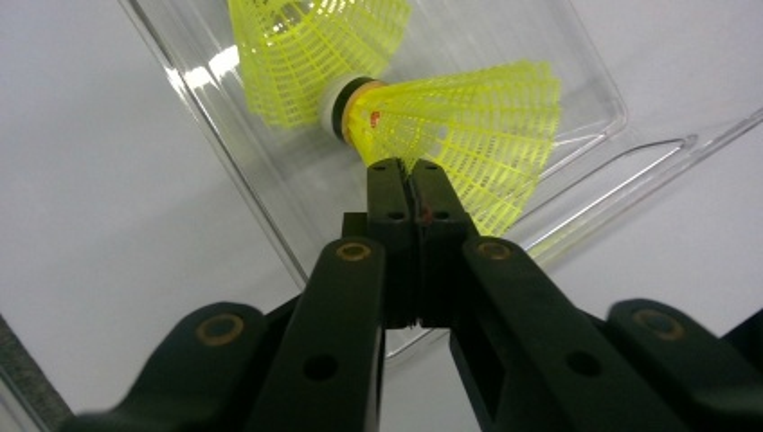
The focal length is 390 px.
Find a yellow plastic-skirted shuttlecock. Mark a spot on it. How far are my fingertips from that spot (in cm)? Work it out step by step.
Where the fingertips would meet: at (399, 199), depth: about 10.8 cm
Yellow plastic-skirted shuttlecock: at (308, 40), depth: about 15.0 cm
Forward = object depth - fingertip depth = 15.0 - 10.8 = 4.2 cm
Right of the fingertips: about -3.3 cm
Down from the fingertips: about -6.3 cm
Straight-line distance = sqrt(forward^2 + right^2 + down^2) = sqrt(4.2^2 + (-3.3)^2 + (-6.3)^2) = 8.3 cm
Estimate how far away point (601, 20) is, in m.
0.179
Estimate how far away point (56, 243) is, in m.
0.155
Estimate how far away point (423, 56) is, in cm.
17.0
